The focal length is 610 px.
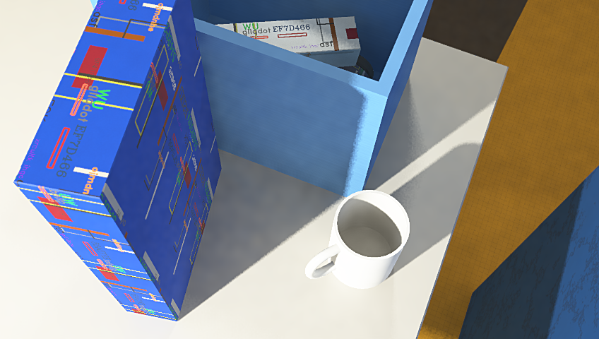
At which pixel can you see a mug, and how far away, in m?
[365, 235], 0.700 m

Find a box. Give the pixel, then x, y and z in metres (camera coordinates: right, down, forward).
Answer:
(130, 153), at (-0.114, -0.011, 0.412)

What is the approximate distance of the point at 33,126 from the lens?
760 millimetres

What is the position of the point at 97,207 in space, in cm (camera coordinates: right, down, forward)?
(-12.9, 2.5, 38.9)

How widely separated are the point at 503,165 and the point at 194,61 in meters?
1.375

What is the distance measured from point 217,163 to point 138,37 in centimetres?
28.9

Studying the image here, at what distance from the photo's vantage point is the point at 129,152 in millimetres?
410

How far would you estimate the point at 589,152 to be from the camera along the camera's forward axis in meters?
1.754

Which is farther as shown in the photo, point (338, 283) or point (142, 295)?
point (338, 283)

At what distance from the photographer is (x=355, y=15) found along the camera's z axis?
73.5cm

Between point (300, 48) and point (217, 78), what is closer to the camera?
point (217, 78)

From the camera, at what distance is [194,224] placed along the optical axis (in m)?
0.648

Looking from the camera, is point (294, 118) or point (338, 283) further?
point (338, 283)

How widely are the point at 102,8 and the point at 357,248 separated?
38.6 centimetres

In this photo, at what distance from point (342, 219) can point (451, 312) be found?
97.9 centimetres

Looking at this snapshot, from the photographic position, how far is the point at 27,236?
0.692 m

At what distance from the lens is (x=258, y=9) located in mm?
797

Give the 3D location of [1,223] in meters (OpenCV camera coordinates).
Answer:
(-0.343, 0.062, 0.699)

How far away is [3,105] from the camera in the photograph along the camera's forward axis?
77.3 centimetres
